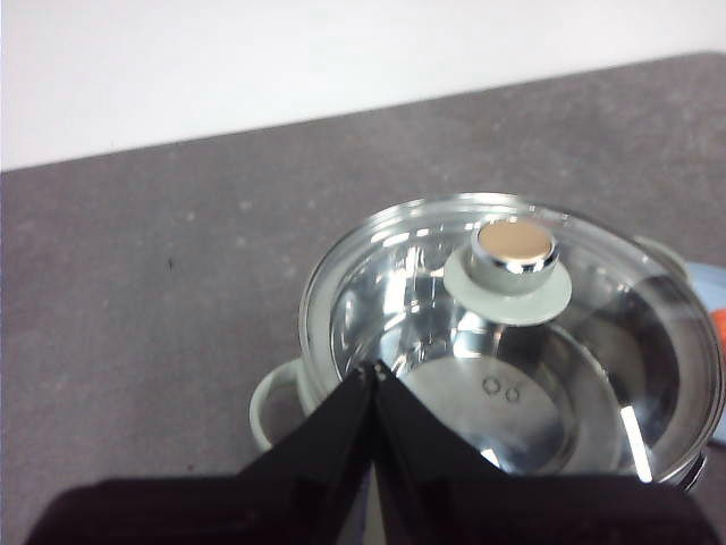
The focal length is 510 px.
Prompt: Between the blue plate at pixel <709, 285> and the lidded steamer at pixel <340, 329>, how far is it?
Response: 38.7 centimeters.

Prompt: Of the two, the lidded steamer at pixel <340, 329> and pixel <243, 117>, which is closest to the camera?
Response: The lidded steamer at pixel <340, 329>.

Prompt: Going by depth from the camera, is the blue plate at pixel <709, 285> the nearer one relative to pixel <477, 75>? True or false?
Response: True.

Prompt: How far away does pixel <192, 98> sit from the point where this was shot?
Response: 74.2 centimeters.

Prompt: Of pixel <700, 443> and pixel <275, 120>, which one is farther from the camera?
Response: Pixel <275, 120>.

Prompt: Distance from pixel <477, 75> to pixel <192, 98>?
Response: 46.7 centimeters.

Prompt: Please report the distance between the lens and pixel <197, 207>.
Response: 64.3 centimeters.

Prompt: Guess how far pixel <133, 288> is from the lens.
Response: 53.6 centimeters.

